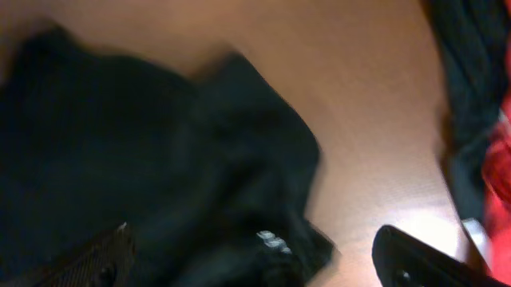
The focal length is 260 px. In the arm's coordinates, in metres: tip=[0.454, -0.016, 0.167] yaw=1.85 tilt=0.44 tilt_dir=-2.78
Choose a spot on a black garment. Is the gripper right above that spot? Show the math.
Black garment: at (140, 148)
Going straight down, the gripper lands at: (260, 177)
Gap right in the picture ≈ -0.126 m
Gap up in the picture ≈ 0.029 m
Picture right, in the arm's axes = (cos(yaw), sin(yaw)) = (cos(1.85), sin(1.85)) = (-0.276, 0.961)
Picture up, in the arm's axes = (-sin(yaw), cos(yaw)) = (-0.961, -0.276)
Move = gap right × picture right + gap up × picture up = -0.126 × (-0.276, 0.961) + 0.029 × (-0.961, -0.276) = (0.007, -0.129) m
Goal = tip + move = (0.454, -0.016) + (0.007, -0.129) = (0.461, -0.145) m
Distance to move = √(0.007² + (-0.129)²) = 0.129 m
Lined up (within 0.02 m)? 0.129 ≥ 0.02, so no
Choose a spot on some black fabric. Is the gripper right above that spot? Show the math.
Black fabric: at (469, 21)
Going straight down, the gripper lands at: (260, 177)
Gap right in the picture ≈ 0.189 m
Gap up in the picture ≈ 0.148 m
Picture right, in the arm's axes = (cos(yaw), sin(yaw)) = (cos(1.85), sin(1.85)) = (-0.276, 0.961)
Picture up, in the arm's axes = (-sin(yaw), cos(yaw)) = (-0.961, -0.276)
Move = gap right × picture right + gap up × picture up = 0.189 × (-0.276, 0.961) + 0.148 × (-0.961, -0.276) = (-0.194, 0.141) m
Goal = tip + move = (0.454, -0.016) + (-0.194, 0.141) = (0.260, 0.125) m
Distance to move = √((-0.194)² + 0.141²) = 0.240 m
Lined up (within 0.02 m)? 0.240 ≥ 0.02, so no
